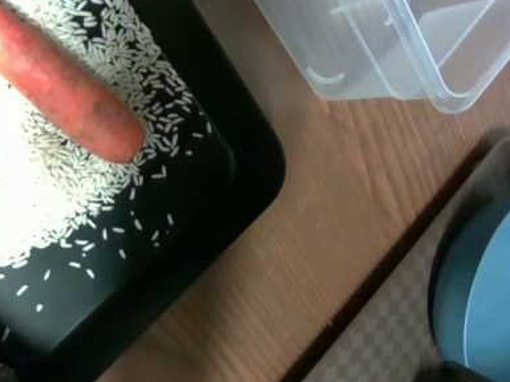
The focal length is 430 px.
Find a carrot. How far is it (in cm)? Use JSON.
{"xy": [35, 81], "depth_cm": 18.4}
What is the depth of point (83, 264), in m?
0.232
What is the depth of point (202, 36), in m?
0.208
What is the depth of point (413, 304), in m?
0.366
